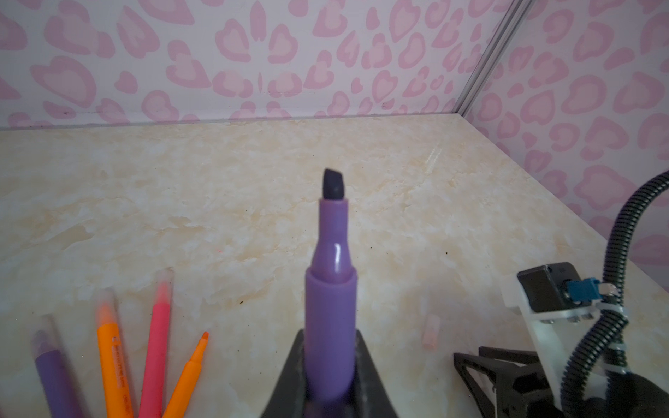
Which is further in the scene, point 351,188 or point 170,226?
point 351,188

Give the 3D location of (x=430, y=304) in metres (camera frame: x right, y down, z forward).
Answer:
(0.124, 0.117, 0.315)

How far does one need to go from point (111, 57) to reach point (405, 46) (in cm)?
56.7

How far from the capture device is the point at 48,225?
277mm

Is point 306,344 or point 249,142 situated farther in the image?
point 249,142

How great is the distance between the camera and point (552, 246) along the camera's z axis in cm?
43.3

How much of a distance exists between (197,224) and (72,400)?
0.606 feet

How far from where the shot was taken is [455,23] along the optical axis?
0.560 m

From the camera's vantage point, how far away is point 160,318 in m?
0.233

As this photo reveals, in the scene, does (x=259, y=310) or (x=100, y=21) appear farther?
(x=100, y=21)

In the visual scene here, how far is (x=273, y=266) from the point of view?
303 millimetres

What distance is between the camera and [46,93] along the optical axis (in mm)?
367

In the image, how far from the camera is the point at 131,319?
236 mm

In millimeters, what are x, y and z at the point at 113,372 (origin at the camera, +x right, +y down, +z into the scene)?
(-191, 132, 199)

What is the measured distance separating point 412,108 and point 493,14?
10.00 inches

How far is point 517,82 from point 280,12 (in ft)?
1.961

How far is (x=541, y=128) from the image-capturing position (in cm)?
59.2

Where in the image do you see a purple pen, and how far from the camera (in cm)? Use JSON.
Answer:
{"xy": [330, 282], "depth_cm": 6.1}
